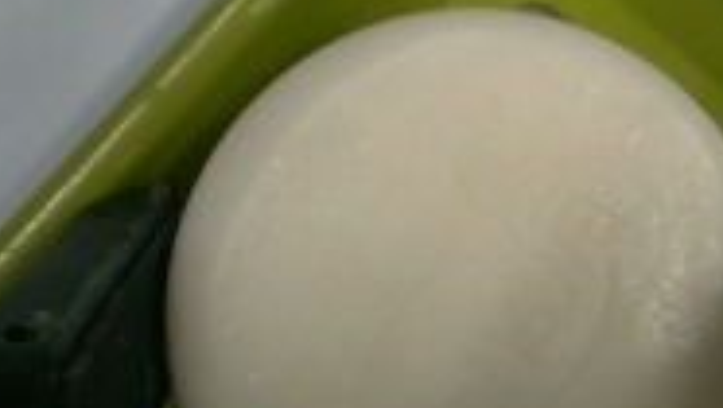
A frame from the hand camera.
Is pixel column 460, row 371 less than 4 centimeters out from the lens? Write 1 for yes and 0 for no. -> 0
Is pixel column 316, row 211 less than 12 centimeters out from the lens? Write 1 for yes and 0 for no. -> 1
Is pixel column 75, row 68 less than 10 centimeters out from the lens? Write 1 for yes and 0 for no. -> 0
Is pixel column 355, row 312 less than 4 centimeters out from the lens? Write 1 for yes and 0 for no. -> 0
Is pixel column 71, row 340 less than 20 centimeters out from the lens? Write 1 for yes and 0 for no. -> 1
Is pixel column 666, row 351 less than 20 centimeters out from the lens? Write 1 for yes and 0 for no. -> 1
